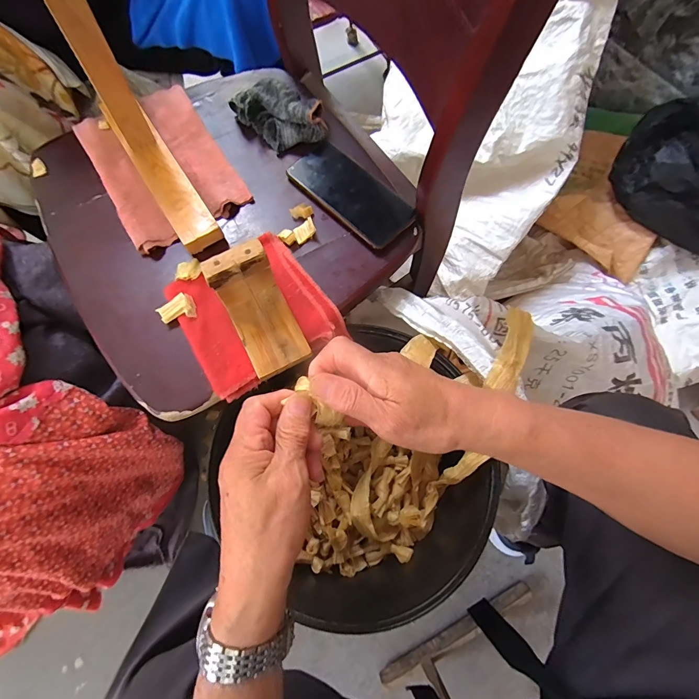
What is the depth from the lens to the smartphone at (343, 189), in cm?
45.3
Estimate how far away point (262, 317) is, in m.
0.332
